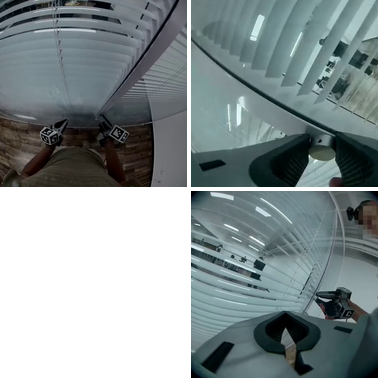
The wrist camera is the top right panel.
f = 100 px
Prompt: Between pixel (299, 55) and pixel (246, 31), which is further from where the shot was taken? Answer in a sentence.
Response: The more distant is pixel (246, 31).

Prompt: How much is the distance from the small round silver knob located at (322, 150) to pixel (281, 26)? Answer in a sentence.
Response: The distance is about 14.1 centimeters.

Prompt: Estimate the true distance between pixel (299, 55) and pixel (268, 64). Tell me briefly.
Response: ~3.6 centimeters

Prompt: Depth to the small round silver knob located at (322, 150), please. Tell me briefly.
Response: 9.6 centimeters or so.

Prompt: Checking: how far is pixel (268, 64) from my camera right now? Tell me briefly.
Response: Somewhere near 10.9 centimeters.

Prompt: Judge whether pixel (281, 26) lies more than 20 centimeters away from the camera. Return a boolean.
Response: false

